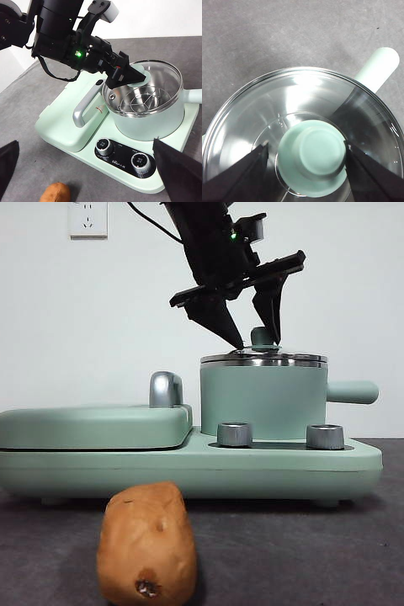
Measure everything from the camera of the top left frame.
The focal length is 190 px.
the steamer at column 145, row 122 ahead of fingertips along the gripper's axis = 8.1 inches
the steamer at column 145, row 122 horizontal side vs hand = right
